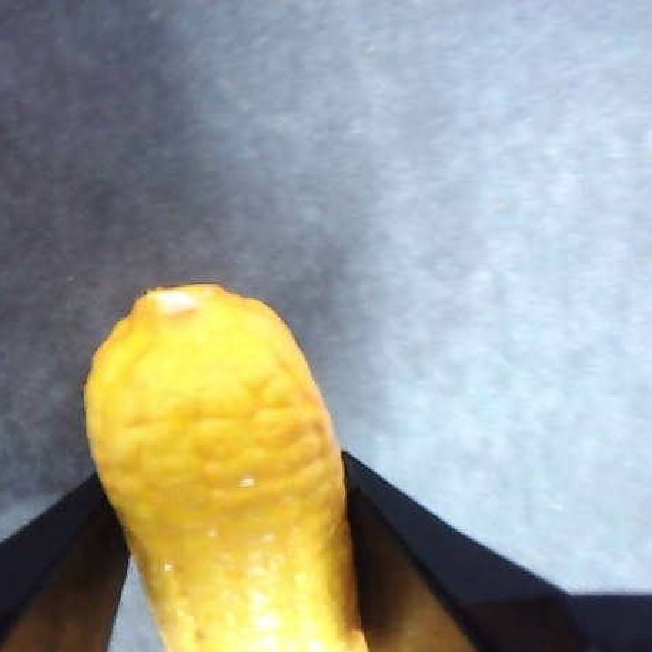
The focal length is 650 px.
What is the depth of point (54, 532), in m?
0.103
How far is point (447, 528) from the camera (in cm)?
9.7
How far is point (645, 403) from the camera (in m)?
0.180
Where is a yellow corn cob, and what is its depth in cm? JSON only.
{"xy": [211, 427], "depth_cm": 10.0}
